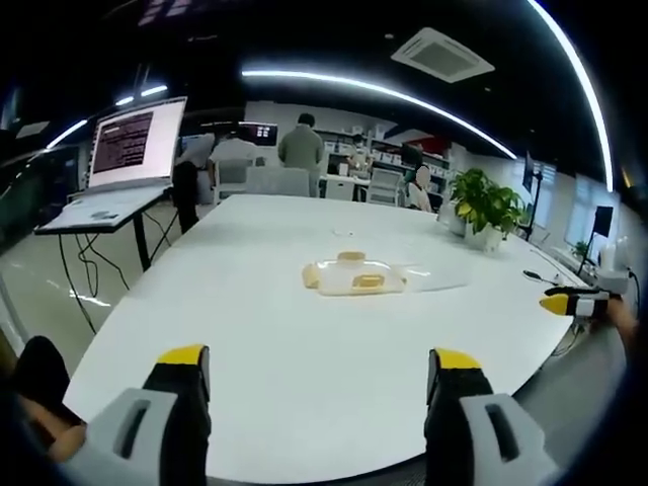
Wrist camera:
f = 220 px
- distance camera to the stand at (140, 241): 50.7 cm
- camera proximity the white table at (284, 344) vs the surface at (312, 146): the white table at (284, 344)
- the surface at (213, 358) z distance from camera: 20.4 cm
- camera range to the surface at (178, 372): 6.8 cm
